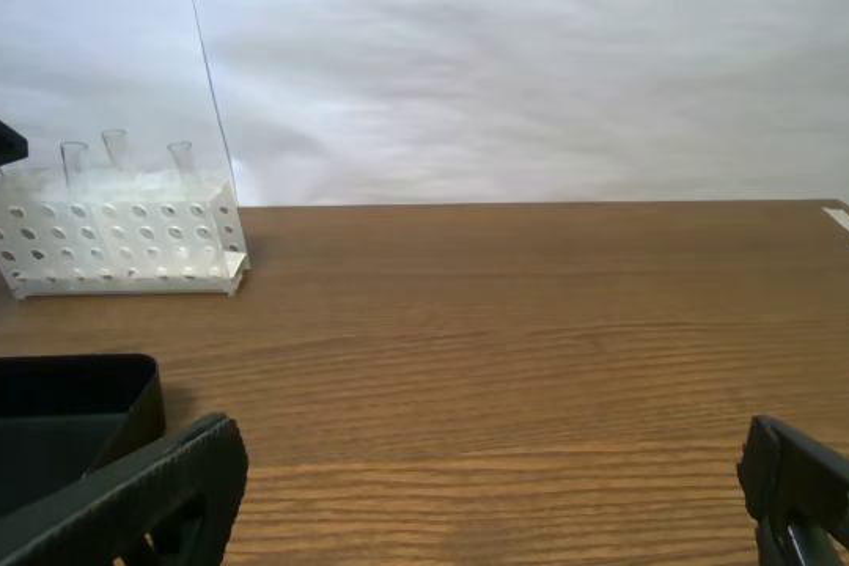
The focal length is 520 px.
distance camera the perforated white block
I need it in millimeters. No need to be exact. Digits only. 402
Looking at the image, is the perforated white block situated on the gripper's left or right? left
